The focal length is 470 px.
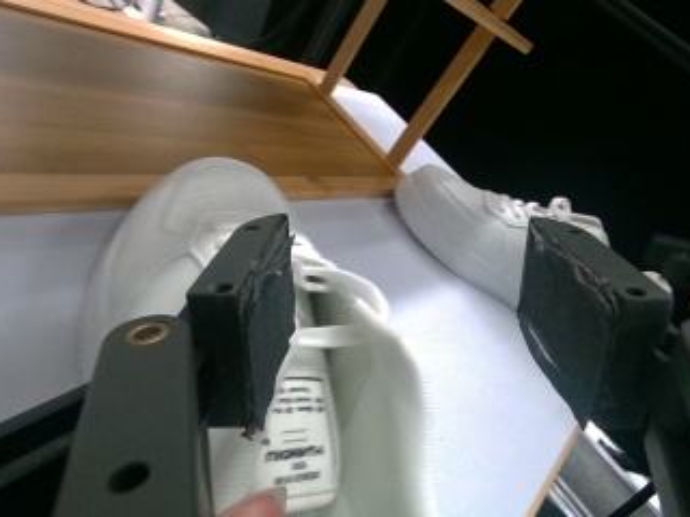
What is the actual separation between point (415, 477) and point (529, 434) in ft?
0.735

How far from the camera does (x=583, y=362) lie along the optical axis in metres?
0.084

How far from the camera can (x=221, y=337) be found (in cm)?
7.8

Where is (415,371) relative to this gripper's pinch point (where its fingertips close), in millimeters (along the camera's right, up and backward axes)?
(5, -30, -40)

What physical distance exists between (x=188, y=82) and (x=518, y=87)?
110.3cm

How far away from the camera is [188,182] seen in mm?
239

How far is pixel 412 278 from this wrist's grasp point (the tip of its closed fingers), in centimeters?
28.8

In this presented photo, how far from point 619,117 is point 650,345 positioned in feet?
4.220

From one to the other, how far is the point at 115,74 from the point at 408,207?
26.4 centimetres

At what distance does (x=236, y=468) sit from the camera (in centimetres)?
14.8

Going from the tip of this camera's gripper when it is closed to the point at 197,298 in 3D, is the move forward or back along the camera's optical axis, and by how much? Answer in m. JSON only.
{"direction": "back", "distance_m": 0.036}

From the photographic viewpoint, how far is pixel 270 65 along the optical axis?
553mm

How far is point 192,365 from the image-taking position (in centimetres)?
6.8

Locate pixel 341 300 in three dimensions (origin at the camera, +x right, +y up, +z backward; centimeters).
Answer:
(-0.1, -1.6, -18.1)

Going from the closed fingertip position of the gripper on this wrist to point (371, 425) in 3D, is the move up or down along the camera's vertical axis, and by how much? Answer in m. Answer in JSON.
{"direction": "down", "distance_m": 0.052}

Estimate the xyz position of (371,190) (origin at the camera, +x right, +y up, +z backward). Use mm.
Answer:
(27, 66, -459)

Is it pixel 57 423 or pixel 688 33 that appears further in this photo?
pixel 688 33

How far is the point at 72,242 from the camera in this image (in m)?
0.247

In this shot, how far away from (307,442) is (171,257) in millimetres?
90

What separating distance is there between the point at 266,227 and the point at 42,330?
15.6cm

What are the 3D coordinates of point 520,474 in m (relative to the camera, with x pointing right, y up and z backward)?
(0.115, -0.142, -0.297)

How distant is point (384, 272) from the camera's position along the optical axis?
381mm

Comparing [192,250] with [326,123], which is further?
[326,123]

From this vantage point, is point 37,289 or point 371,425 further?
point 37,289

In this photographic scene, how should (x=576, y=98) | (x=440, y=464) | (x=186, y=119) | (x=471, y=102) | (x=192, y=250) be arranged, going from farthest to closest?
1. (x=471, y=102)
2. (x=576, y=98)
3. (x=186, y=119)
4. (x=440, y=464)
5. (x=192, y=250)

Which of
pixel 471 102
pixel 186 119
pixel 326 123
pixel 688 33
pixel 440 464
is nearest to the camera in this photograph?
pixel 440 464

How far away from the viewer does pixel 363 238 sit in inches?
15.81
